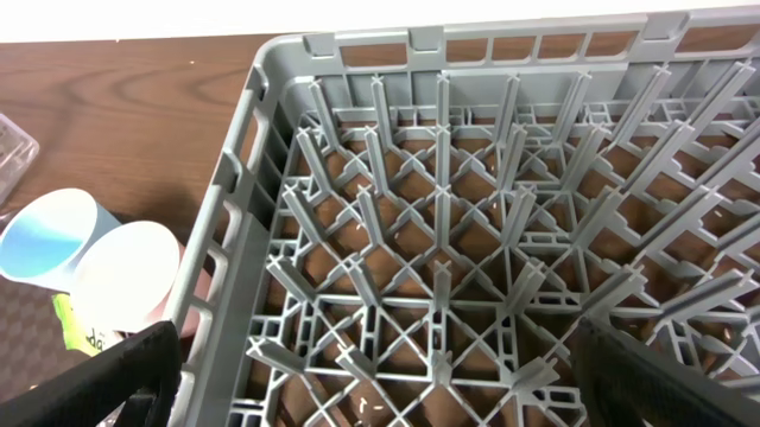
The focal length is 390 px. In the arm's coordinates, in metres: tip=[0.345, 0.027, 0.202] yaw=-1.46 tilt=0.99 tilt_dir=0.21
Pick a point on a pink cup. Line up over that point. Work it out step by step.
Pink cup: pixel (125, 273)
Where the gripper would land: (417, 414)
Error right in the picture ≈ -0.191 m
Error up in the picture ≈ 0.080 m
Picture right, in the arm's axes = (cos(yaw), sin(yaw)) = (cos(-1.46), sin(-1.46)) = (0.111, -0.994)
Picture up, in the arm's axes = (-sin(yaw), cos(yaw)) = (0.994, 0.111)
Move = error right · picture right + error up · picture up = -0.191 · (0.111, -0.994) + 0.080 · (0.994, 0.111) = (0.058, 0.199) m
Target = tip + move = (0.345, 0.027) + (0.058, 0.199) = (0.403, 0.226) m
Length of the move = √(0.058² + 0.199²) = 0.207 m
Lined up before moving (within 0.02 m)? 0.207 ≥ 0.02, so no
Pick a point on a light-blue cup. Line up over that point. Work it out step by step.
Light-blue cup: pixel (62, 223)
Where the gripper would land: (417, 414)
Error right in the picture ≈ -0.282 m
Error up in the picture ≈ 0.134 m
Picture right, in the arm's axes = (cos(yaw), sin(yaw)) = (cos(-1.46), sin(-1.46)) = (0.111, -0.994)
Picture up, in the arm's axes = (-sin(yaw), cos(yaw)) = (0.994, 0.111)
Move = error right · picture right + error up · picture up = -0.282 · (0.111, -0.994) + 0.134 · (0.994, 0.111) = (0.102, 0.295) m
Target = tip + move = (0.345, 0.027) + (0.102, 0.295) = (0.447, 0.322) m
Length of the move = √(0.102² + 0.295²) = 0.312 m
Lined up before moving (within 0.02 m)? 0.312 ≥ 0.02, so no
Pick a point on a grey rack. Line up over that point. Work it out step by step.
Grey rack: pixel (643, 102)
Where the gripper would land: (417, 414)
Error right in the picture ≈ 0.195 m
Error up in the picture ≈ 0.220 m
Picture right, in the arm's axes = (cos(yaw), sin(yaw)) = (cos(-1.46), sin(-1.46)) = (0.111, -0.994)
Picture up, in the arm's axes = (-sin(yaw), cos(yaw)) = (0.994, 0.111)
Move = error right · picture right + error up · picture up = 0.195 · (0.111, -0.994) + 0.220 · (0.994, 0.111) = (0.240, -0.169) m
Target = tip + move = (0.345, 0.027) + (0.240, -0.169) = (0.585, -0.142) m
Length of the move = √(0.240² + (-0.169)²) = 0.294 m
Lined up before moving (within 0.02 m)? 0.294 ≥ 0.02, so no
